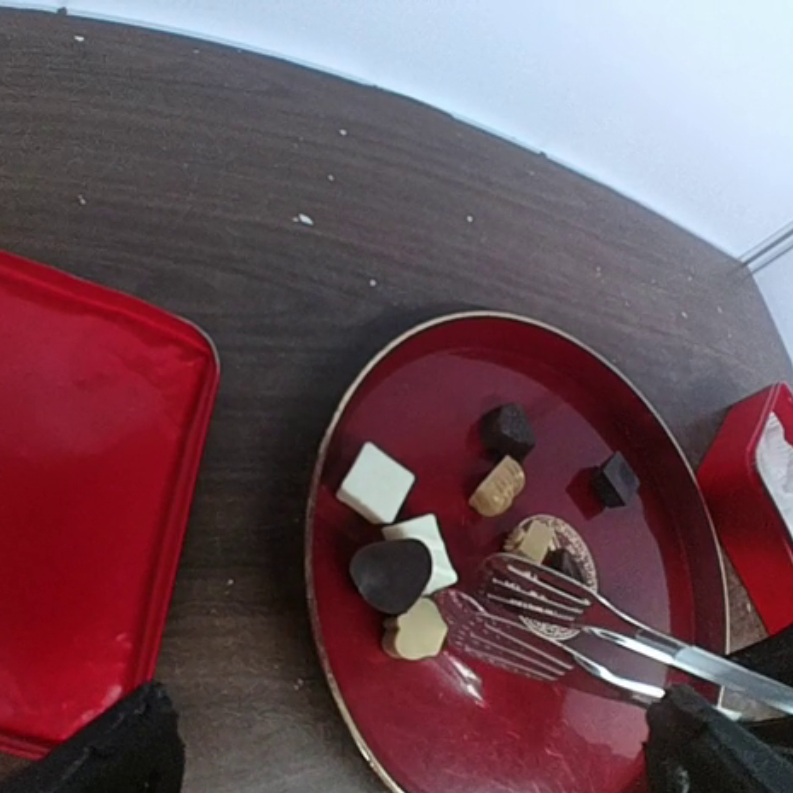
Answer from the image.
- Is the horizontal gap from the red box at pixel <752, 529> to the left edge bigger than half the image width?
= yes
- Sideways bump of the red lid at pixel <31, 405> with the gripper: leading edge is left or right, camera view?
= left
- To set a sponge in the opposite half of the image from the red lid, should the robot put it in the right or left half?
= right
